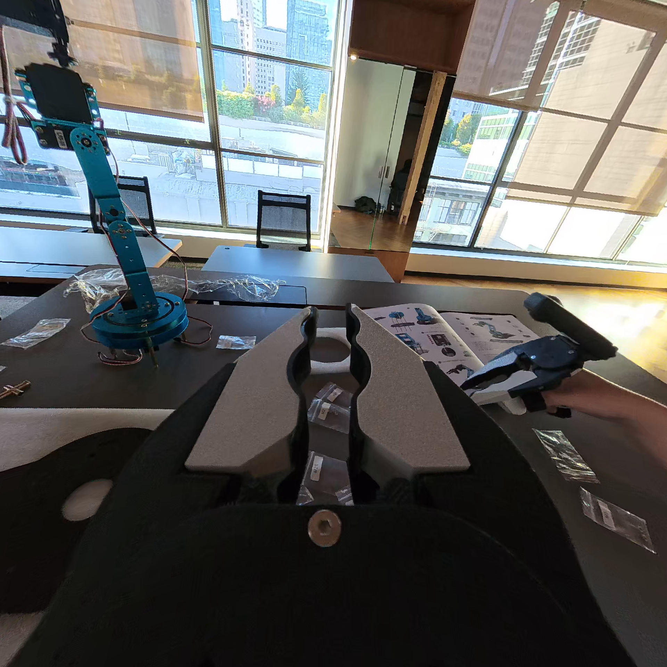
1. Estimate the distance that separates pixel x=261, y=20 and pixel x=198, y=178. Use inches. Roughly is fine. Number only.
59
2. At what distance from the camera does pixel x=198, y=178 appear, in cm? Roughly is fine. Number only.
314
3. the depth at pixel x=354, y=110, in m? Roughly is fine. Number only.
2.43
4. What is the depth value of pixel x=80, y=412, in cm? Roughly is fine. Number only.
34
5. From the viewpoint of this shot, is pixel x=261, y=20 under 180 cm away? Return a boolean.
false
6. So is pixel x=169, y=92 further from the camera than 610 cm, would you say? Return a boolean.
false
